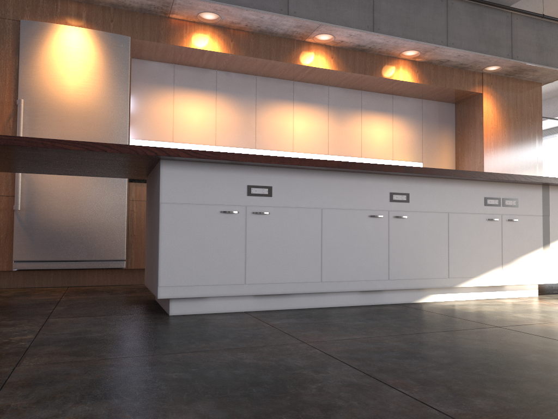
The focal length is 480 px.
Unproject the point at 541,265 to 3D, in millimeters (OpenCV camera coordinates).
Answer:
(1966, 367, 3914)

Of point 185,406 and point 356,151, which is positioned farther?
point 356,151

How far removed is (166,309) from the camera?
2.97 m

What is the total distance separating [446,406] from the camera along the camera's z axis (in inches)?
51.4

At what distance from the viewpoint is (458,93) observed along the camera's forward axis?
651cm

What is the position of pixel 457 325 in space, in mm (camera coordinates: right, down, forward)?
(842, 561, 2570)

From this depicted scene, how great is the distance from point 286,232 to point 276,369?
1.47 metres

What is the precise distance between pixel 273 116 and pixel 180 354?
4415 millimetres

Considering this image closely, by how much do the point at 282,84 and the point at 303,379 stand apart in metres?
4.93

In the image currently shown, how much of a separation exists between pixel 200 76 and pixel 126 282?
2.49 metres

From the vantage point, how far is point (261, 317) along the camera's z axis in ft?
9.19

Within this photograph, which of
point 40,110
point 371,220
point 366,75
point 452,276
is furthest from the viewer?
point 366,75

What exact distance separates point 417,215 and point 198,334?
6.11 ft

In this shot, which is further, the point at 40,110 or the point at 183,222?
the point at 40,110

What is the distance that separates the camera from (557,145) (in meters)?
14.8

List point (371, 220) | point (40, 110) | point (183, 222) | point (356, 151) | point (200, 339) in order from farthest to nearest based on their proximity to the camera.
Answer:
point (356, 151) → point (40, 110) → point (371, 220) → point (183, 222) → point (200, 339)

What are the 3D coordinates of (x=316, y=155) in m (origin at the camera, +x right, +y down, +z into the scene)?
(0.21, -0.83, 6.19)

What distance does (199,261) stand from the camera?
9.40 ft

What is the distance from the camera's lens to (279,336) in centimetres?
224

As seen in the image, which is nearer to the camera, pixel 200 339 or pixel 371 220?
pixel 200 339

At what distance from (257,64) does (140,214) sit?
84.4 inches

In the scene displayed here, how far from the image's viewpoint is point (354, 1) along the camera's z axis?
5209 mm

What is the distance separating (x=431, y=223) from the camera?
3.52m
